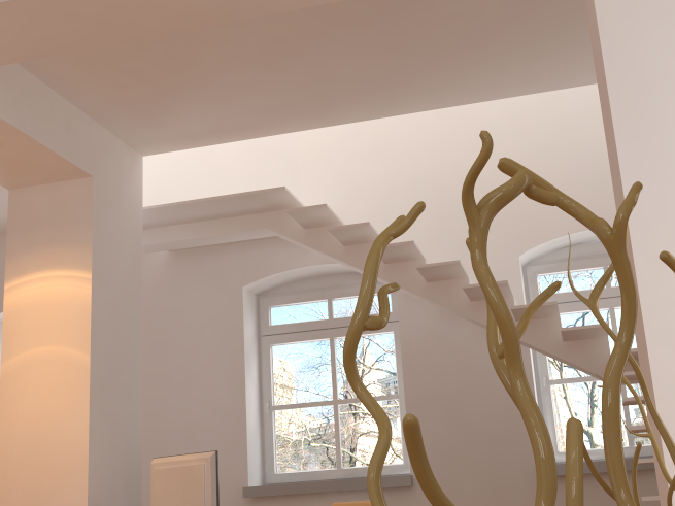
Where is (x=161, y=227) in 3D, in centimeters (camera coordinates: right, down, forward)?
(-139, -20, 724)

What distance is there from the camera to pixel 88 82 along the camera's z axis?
562 cm

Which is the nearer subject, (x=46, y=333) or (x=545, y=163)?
(x=46, y=333)

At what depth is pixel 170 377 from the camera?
25.0 ft

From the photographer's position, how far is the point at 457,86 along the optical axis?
5940 mm

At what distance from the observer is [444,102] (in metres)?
6.17

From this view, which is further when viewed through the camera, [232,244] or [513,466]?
[232,244]

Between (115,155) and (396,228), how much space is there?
5.86m

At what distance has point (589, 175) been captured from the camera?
280 inches

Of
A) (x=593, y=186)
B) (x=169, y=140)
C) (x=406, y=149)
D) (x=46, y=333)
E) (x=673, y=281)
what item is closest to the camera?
(x=673, y=281)

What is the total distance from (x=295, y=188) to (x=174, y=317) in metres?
1.50

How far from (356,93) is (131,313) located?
215 cm

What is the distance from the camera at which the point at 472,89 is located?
5995mm

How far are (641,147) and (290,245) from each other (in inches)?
188

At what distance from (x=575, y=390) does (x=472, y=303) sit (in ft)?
9.39

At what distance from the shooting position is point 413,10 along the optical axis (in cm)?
500

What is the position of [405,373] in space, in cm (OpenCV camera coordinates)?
(53, 94, 712)

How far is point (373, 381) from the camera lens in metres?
9.32

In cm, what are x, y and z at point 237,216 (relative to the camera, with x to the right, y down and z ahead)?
(-77, -28, 709)

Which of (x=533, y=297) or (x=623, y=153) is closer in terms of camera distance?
(x=623, y=153)

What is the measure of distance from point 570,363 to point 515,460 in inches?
39.1

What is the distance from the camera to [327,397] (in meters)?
9.41

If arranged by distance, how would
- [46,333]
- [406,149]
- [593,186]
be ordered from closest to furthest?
[46,333], [593,186], [406,149]
